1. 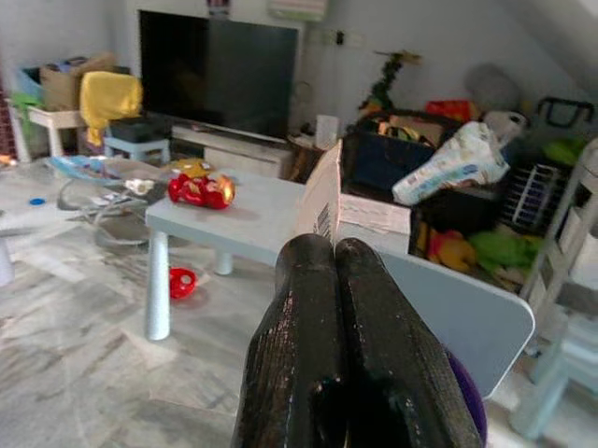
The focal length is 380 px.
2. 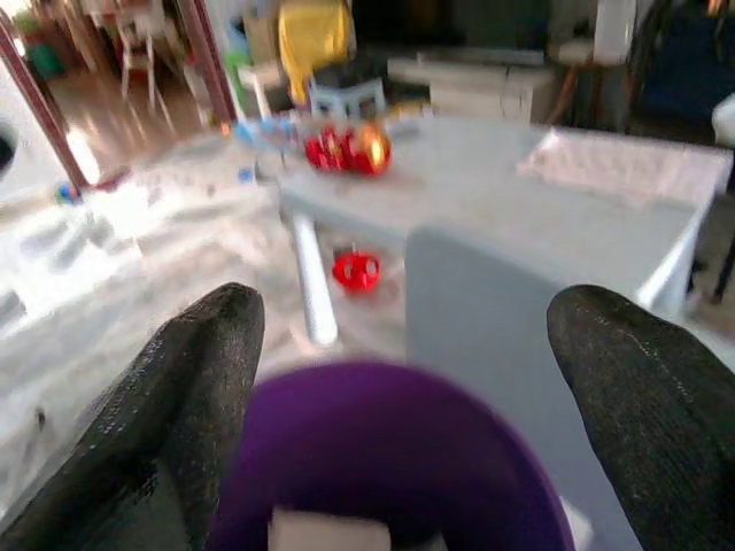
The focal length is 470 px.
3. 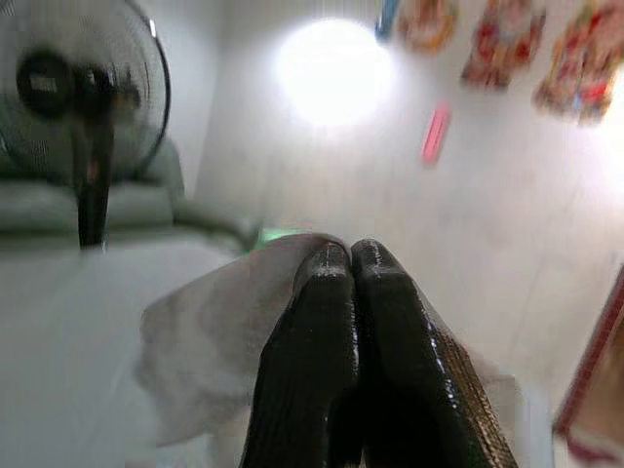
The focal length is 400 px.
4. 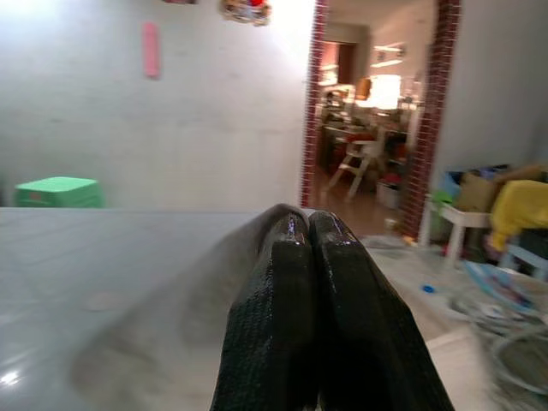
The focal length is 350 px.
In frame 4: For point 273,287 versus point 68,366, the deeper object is point 68,366.
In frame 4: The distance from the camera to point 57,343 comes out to 365 mm.
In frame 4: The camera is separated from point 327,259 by 70 mm.
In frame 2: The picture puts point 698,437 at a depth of 60 mm.
